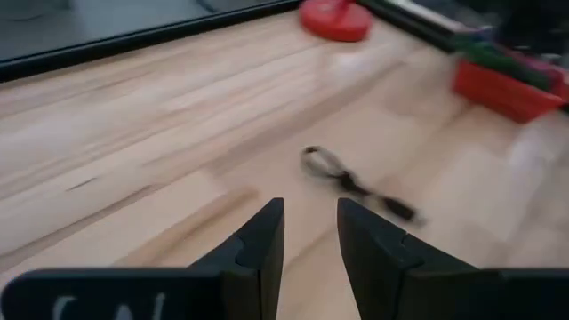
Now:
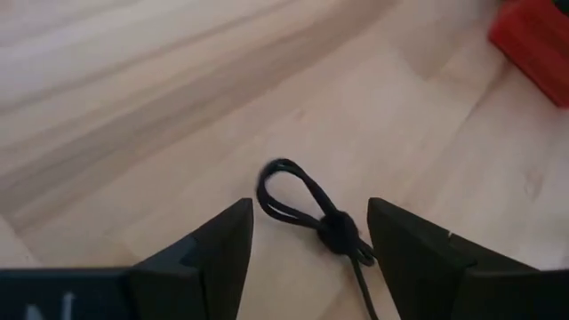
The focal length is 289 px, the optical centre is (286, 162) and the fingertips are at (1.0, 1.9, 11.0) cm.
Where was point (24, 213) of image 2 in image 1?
[218, 170]
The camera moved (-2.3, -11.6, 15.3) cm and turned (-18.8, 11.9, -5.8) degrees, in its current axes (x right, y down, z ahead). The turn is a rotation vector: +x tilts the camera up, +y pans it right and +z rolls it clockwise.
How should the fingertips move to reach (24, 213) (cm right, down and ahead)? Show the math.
Same point in image 1: (218, 170)
Lens distortion: small
With the camera's turn undone = (218, 170) rotated by (18.8, -11.9, 5.8) degrees = (149, 58)
Shift in y = 58 − 213 = -155 px
Pixels from centre = 58 − 162 = -104 px
Depth = (focal length × move down − pixels from centre × move ahead) / shift = (289 × (-11.6) − (-104) × 15.3) / (-155) = (-3352.4 − (-1591.2)) / (-155) = -1761.2 / (-155) = 11.4 cm
Right of the camera ≈ -10.5 cm
Down from the camera ≈ 2.0 cm
Offset = (right, down, depth) − fingertips = (-10.5, 2.0, 11.4) − (1.0, 1.9, 11.0) = (-11.5, 0.1, 0.4) cm
Would the fingertips close on that exact spot? no
